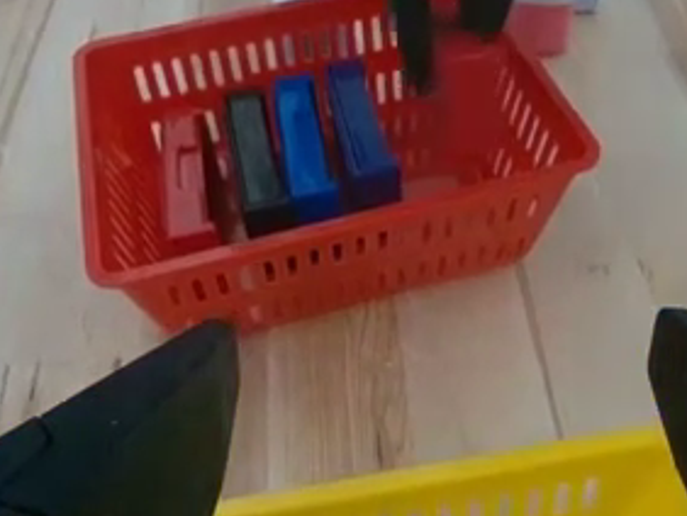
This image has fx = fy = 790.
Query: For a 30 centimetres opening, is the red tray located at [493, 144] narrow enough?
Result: yes
